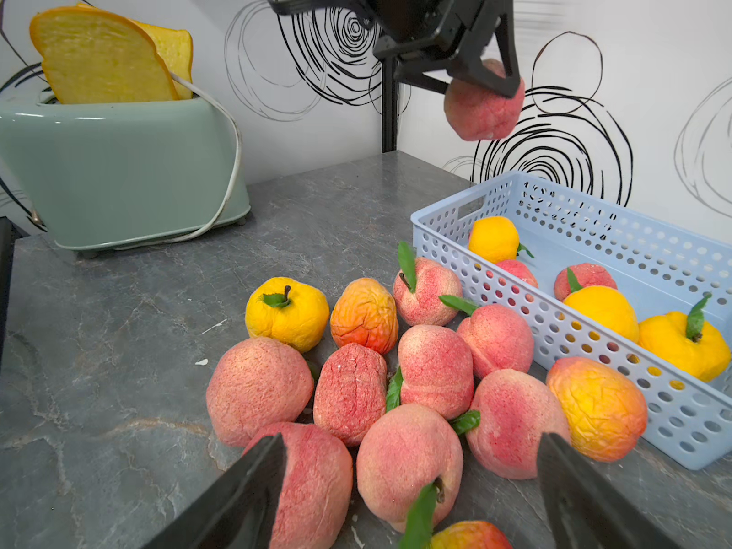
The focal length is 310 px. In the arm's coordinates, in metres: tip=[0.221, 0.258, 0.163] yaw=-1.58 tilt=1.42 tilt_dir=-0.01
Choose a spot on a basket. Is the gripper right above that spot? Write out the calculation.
Basket: pixel (694, 417)
Where the gripper would land: below the image
Gap right in the image ≈ 0.208 m
Gap up in the image ≈ 0.079 m
Image right, in the arm's axes = (cos(yaw), sin(yaw)) = (cos(-1.58), sin(-1.58)) = (-0.009, -1.000)
Image up, in the arm's axes = (-sin(yaw), cos(yaw)) = (1.000, -0.009)
Move = gap right × image right + gap up × image up = 0.208 × (-0.009, -1.000) + 0.079 × (1.000, -0.009) = (0.077, -0.209) m
Goal = tip + move = (0.221, 0.258) + (0.077, -0.209) = (0.298, 0.049) m
Length of the move = √(0.077² + (-0.209)²) = 0.223 m
Lined up (within 0.02 m)? 0.223 ≥ 0.02, so no
